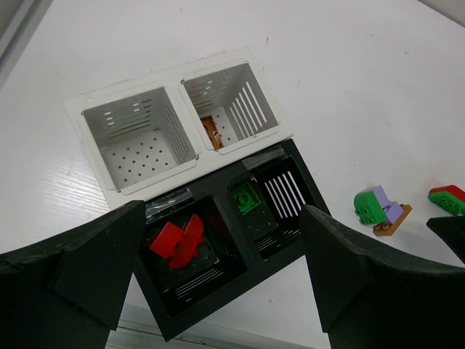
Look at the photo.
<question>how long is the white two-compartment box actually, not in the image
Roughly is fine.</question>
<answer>18 centimetres</answer>
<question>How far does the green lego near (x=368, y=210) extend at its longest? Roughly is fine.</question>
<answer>5 centimetres</answer>
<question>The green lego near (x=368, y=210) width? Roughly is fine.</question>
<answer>4 centimetres</answer>
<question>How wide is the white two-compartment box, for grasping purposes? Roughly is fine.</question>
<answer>10 centimetres</answer>
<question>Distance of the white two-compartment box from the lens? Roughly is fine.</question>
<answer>33 centimetres</answer>
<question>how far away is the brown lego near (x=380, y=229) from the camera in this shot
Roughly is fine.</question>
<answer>44 centimetres</answer>
